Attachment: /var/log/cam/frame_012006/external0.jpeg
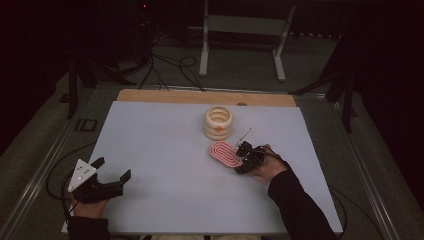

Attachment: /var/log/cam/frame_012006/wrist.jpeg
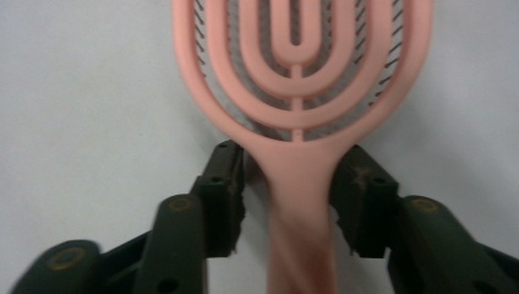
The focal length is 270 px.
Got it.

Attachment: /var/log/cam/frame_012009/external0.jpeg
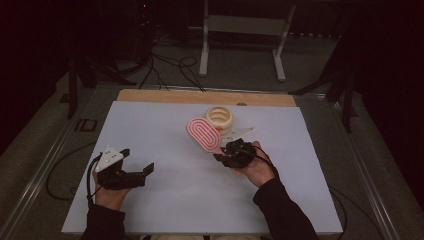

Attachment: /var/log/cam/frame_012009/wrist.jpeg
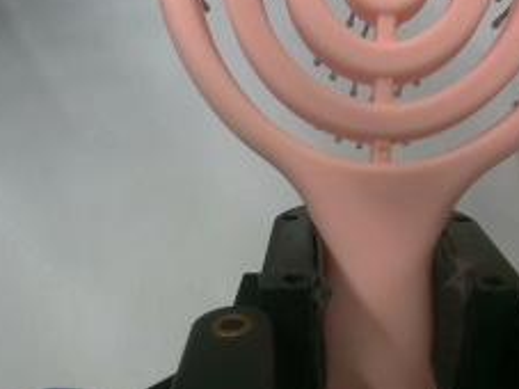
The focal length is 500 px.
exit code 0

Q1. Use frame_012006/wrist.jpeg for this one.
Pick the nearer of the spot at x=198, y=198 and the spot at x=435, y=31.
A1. Pretty sure it's the spot at x=198, y=198.

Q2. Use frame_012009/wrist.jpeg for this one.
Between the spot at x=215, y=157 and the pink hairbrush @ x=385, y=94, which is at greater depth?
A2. The more distant is the spot at x=215, y=157.

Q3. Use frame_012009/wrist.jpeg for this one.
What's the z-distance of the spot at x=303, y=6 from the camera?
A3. The depth is 8 cm.

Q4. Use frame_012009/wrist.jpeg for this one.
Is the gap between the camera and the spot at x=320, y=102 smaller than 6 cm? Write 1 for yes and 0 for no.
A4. 0

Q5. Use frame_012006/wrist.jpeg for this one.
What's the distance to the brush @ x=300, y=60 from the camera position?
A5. It's 8 cm away.

